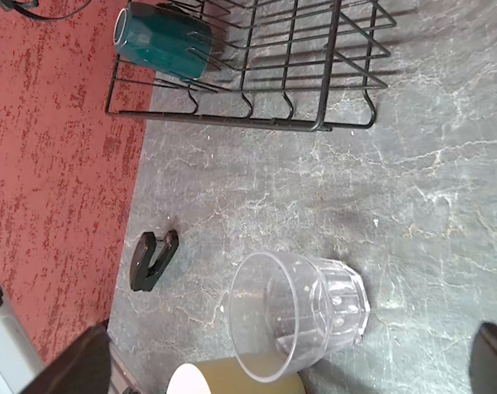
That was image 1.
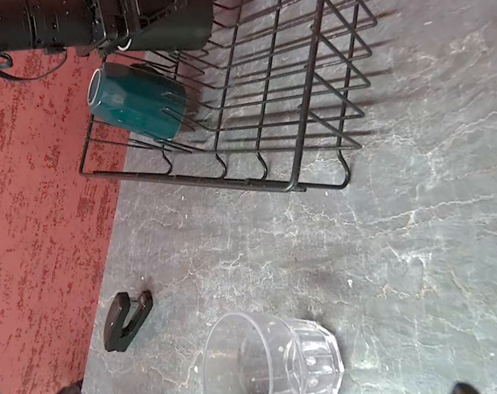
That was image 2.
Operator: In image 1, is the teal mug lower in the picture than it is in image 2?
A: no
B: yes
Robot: A
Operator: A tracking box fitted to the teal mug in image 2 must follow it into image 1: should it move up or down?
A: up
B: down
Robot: A
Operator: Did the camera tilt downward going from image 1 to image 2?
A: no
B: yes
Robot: A
